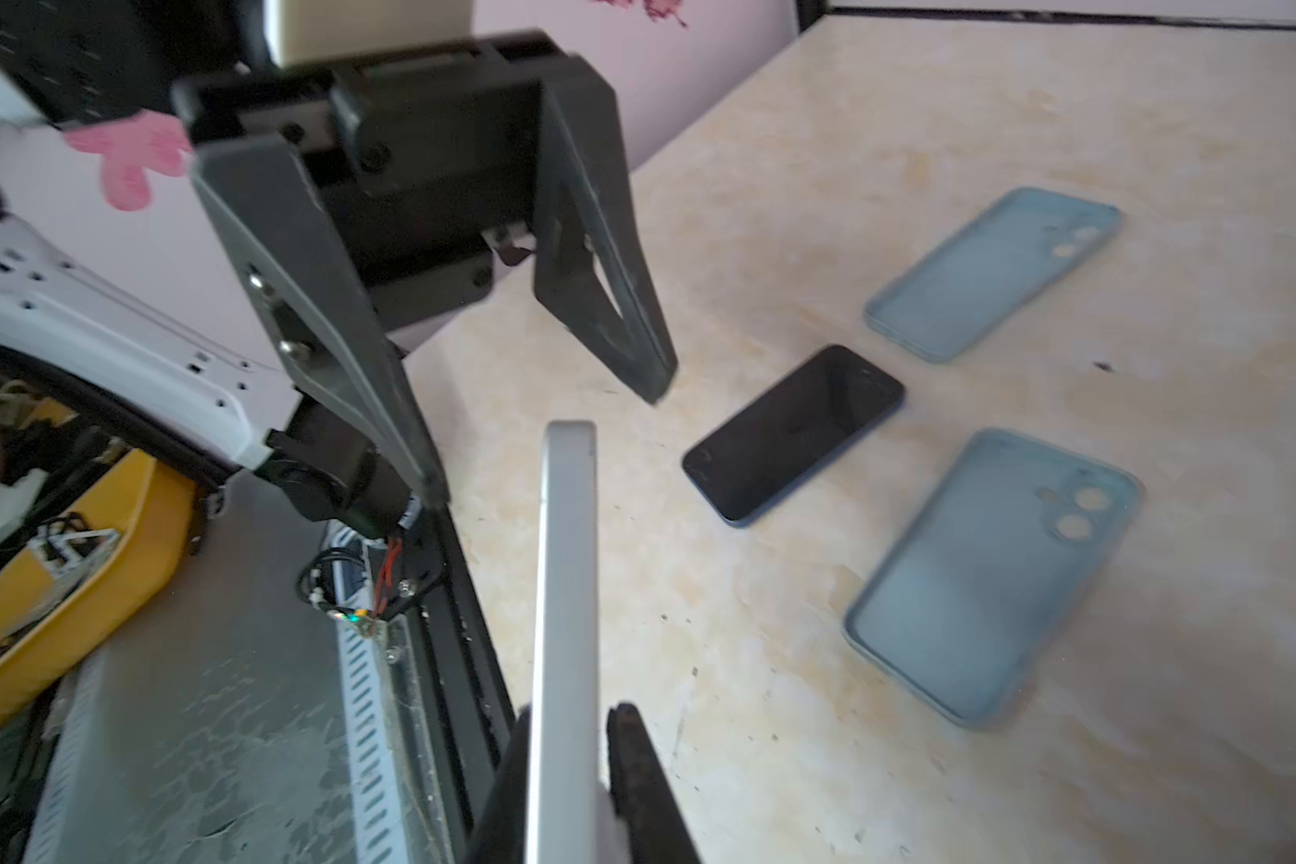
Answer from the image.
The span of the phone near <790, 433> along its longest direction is 15 cm.
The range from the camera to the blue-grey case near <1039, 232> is 37 cm.
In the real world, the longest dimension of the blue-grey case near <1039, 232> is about 16 cm.
